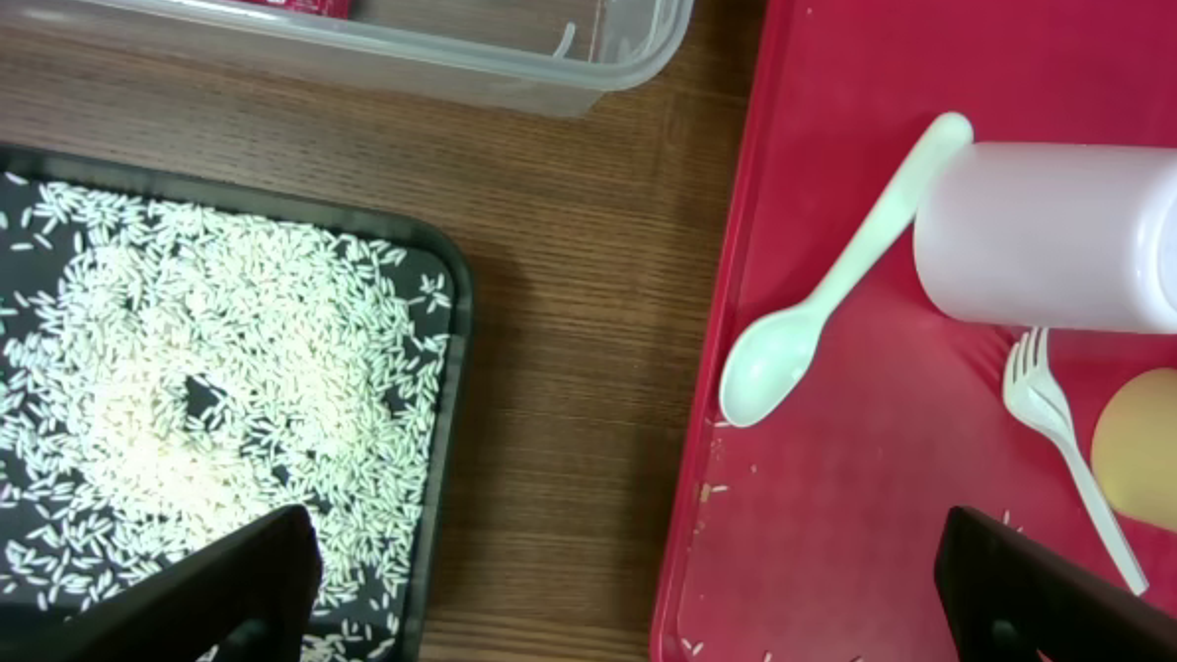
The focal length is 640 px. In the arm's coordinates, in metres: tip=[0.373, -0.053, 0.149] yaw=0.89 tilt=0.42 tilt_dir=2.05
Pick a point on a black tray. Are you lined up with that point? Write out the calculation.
Black tray: pixel (32, 163)
Where the gripper would land: (558, 369)
Offset right in the image ≈ -0.174 m
Offset up in the image ≈ 0.074 m
Image right, in the arm's axes = (cos(yaw), sin(yaw)) = (cos(0.89), sin(0.89)) = (0.629, 0.777)
Image up, in the arm's axes = (-sin(yaw), cos(yaw)) = (-0.777, 0.629)
Move = offset right × image right + offset up × image up = -0.174 × (0.629, 0.777) + 0.074 × (-0.777, 0.629) = (-0.167, -0.089) m
Goal = tip + move = (0.373, -0.053) + (-0.167, -0.089) = (0.206, -0.142) m
Length of the move = √((-0.167)² + (-0.089)²) = 0.189 m
Lined up (within 0.02 m)? 0.189 ≥ 0.02, so no
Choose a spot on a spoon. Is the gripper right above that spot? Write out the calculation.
Spoon: pixel (771, 356)
Where the gripper would land: (558, 369)
Offset right in the image ≈ 0.085 m
Offset up in the image ≈ 0.005 m
Image right, in the arm's axes = (cos(yaw), sin(yaw)) = (cos(0.89), sin(0.89)) = (0.629, 0.777)
Image up, in the arm's axes = (-sin(yaw), cos(yaw)) = (-0.777, 0.629)
Move = offset right × image right + offset up × image up = 0.085 × (0.629, 0.777) + 0.005 × (-0.777, 0.629) = (0.050, 0.069) m
Goal = tip + move = (0.373, -0.053) + (0.050, 0.069) = (0.423, 0.016) m
Length of the move = √(0.050² + 0.069²) = 0.085 m
Lined up (within 0.02 m)? 0.085 ≥ 0.02, so no
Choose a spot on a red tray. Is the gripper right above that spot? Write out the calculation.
Red tray: pixel (1077, 46)
Where the gripper would land: (558, 369)
Offset right in the image ≈ 0.228 m
Offset up in the image ≈ 0.140 m
Image right, in the arm's axes = (cos(yaw), sin(yaw)) = (cos(0.89), sin(0.89)) = (0.629, 0.777)
Image up, in the arm's axes = (-sin(yaw), cos(yaw)) = (-0.777, 0.629)
Move = offset right × image right + offset up × image up = 0.228 × (0.629, 0.777) + 0.140 × (-0.777, 0.629) = (0.035, 0.265) m
Goal = tip + move = (0.373, -0.053) + (0.035, 0.265) = (0.408, 0.212) m
Length of the move = √(0.035² + 0.265²) = 0.267 m
Lined up (within 0.02 m)? 0.267 ≥ 0.02, so no
